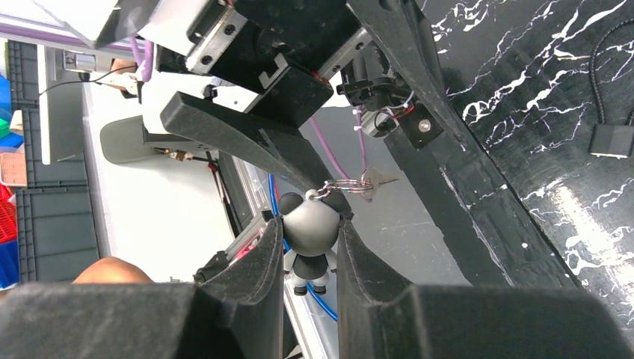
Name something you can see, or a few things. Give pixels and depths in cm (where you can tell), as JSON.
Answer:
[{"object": "grey panda keychain", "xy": [310, 228], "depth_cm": 13.2}, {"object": "small key", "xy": [376, 178]}]

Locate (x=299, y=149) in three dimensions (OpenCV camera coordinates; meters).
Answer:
(-0.012, -0.021, 0.210)

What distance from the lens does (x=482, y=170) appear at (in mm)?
444

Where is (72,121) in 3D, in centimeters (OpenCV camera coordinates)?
(-58.7, -14.7, 77.0)

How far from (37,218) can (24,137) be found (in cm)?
61.1

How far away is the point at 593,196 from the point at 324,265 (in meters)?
0.37

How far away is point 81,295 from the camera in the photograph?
3.3 centimetres

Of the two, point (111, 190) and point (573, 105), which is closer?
point (573, 105)

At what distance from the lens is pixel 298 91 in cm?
20.2

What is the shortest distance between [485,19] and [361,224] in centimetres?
37.5

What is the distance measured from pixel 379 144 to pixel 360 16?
1.428ft

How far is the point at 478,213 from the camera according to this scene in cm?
44.9

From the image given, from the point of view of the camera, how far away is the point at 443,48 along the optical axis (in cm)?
47.3

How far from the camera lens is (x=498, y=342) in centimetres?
3.0

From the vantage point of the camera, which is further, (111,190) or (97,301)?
(111,190)

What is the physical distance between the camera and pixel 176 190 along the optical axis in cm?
240.7

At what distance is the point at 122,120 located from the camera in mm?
2367

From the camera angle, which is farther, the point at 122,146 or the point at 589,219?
the point at 122,146
